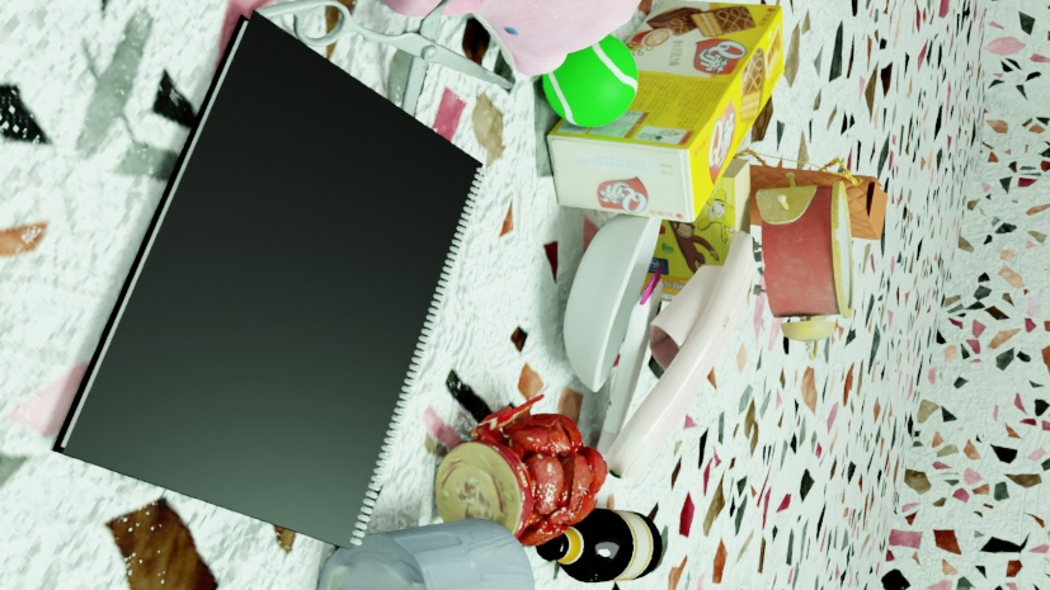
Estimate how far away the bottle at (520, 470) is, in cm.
77.0
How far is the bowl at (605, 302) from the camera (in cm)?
87.6
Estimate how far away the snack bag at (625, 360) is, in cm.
94.8
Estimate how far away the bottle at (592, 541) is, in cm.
92.9
